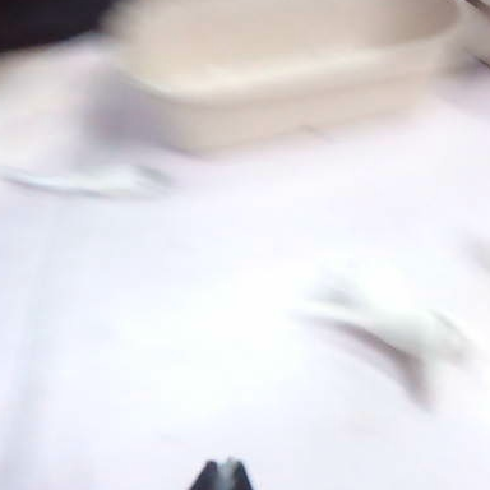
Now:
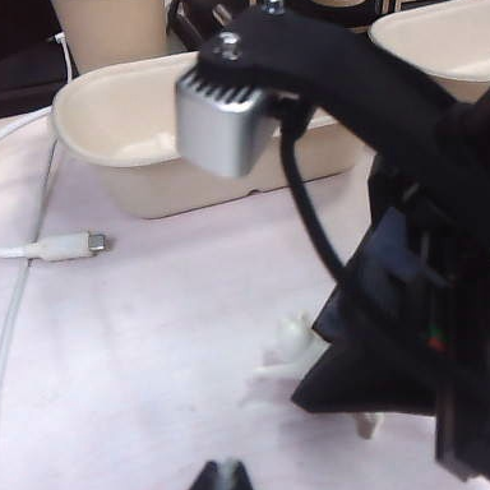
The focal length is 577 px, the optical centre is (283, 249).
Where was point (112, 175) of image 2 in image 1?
[172, 107]
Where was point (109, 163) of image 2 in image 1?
[169, 94]
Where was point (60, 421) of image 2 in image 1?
[114, 357]
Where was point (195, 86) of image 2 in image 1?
moved
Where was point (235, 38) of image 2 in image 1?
moved
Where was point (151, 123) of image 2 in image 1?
[210, 56]
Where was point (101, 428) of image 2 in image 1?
[155, 367]
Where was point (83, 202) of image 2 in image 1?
[139, 136]
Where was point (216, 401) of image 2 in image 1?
[273, 348]
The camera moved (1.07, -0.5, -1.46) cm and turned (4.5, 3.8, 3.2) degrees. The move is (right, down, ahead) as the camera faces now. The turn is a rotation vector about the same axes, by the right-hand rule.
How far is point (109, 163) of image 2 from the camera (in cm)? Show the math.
Same point in image 1: (169, 94)
Lens distortion: small
Corrected for the turn = (169, 94) rotated by (-4.5, -3.8, -3.2) degrees = (124, 147)
Shift in y = 147 - 163 = -16 px
Pixels from centre = 147 - 249 = -102 px
Depth = (focal length * move down - pixels from centre * move ahead) / shift = (577 * (-0.5) - (-102) * (-1.46)) / (-16) = (-288.5 - 148.92) / (-16) = -437.42 / (-16) = 27.3 cm
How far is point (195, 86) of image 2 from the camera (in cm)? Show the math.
Same point in image 1: it moved, so can't triangulate
Depth ≈ 15.3 cm
